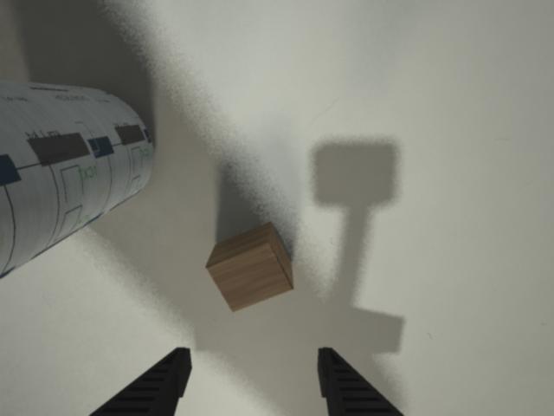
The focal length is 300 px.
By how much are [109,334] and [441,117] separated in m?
0.27

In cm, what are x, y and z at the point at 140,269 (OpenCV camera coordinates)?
(-9.3, 4.2, 20.3)

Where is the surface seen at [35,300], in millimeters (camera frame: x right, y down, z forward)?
(-172, 66, 212)

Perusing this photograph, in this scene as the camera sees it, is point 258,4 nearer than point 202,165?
Yes

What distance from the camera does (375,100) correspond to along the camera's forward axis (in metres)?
0.17

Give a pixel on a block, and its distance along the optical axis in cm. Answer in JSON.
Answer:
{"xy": [250, 268], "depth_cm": 16.8}

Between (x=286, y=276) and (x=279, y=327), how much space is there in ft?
0.23

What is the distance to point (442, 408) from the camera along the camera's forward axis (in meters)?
0.24

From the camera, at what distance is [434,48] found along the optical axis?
15.8 cm

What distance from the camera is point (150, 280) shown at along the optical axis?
0.675 feet

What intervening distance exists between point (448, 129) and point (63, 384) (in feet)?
1.10

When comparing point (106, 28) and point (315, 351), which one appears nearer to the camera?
point (106, 28)

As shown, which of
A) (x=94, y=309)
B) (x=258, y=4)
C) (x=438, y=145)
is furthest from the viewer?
(x=94, y=309)

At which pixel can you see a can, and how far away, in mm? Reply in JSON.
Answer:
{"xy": [63, 164], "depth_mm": 100}

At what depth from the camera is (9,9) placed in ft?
0.50

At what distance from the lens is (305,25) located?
0.15 meters

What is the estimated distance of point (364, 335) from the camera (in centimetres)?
22.1

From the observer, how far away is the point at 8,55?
16.0 centimetres

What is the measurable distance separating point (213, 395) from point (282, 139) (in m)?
0.21
